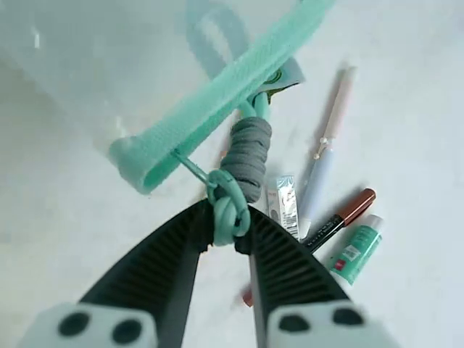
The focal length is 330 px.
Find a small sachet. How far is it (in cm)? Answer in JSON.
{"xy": [284, 203], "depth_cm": 24.2}
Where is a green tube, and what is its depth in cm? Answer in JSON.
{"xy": [359, 251], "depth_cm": 27.5}
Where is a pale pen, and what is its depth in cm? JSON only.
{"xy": [325, 156], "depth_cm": 26.7}
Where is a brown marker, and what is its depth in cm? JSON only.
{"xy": [342, 215], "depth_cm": 27.2}
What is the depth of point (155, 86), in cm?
22.2
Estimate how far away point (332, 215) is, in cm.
27.5
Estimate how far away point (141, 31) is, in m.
0.218
